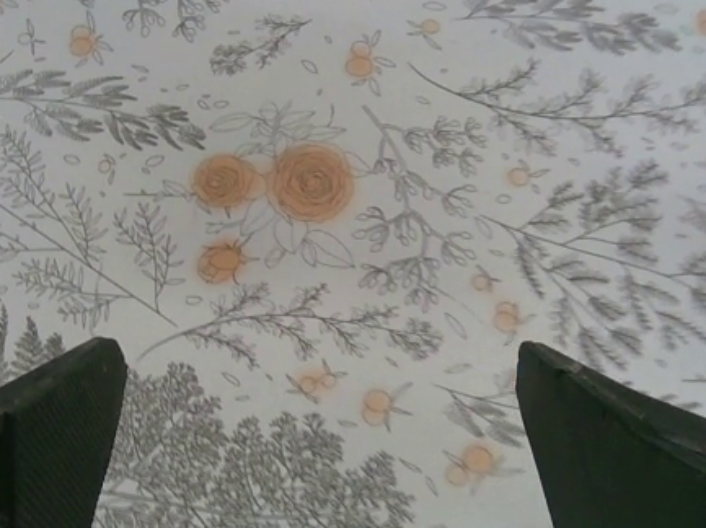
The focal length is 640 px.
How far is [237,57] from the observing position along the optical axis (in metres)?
0.32

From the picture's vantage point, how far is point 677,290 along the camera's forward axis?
0.29 meters

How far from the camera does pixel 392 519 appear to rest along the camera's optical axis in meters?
0.26

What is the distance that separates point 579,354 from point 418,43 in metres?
0.17

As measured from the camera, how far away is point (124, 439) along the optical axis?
26.4 centimetres

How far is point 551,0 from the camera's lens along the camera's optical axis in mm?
333

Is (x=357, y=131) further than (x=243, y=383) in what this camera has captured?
Yes

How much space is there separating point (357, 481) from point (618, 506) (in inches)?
6.98

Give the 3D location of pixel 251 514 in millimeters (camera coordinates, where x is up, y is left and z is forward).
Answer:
(-103, 42, 259)

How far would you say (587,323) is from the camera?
0.944ft

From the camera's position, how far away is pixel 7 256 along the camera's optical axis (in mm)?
283

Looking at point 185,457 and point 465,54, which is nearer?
point 185,457

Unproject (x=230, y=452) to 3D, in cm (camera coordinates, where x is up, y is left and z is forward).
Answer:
(-7.9, 5.2, 26.5)

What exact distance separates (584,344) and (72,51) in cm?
28.2

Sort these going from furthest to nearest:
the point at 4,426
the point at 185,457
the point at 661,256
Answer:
the point at 661,256 > the point at 185,457 > the point at 4,426

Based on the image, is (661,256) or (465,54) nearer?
(661,256)

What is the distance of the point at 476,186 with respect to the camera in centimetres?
30.3

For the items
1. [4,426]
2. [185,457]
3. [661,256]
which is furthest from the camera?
[661,256]

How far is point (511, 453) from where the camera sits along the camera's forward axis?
27.1 cm

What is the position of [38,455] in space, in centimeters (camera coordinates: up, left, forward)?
(-3.1, 5.1, 9.9)

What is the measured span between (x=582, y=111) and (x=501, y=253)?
0.278 feet

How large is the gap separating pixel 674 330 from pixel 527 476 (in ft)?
0.31

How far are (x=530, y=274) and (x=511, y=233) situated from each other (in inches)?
0.81
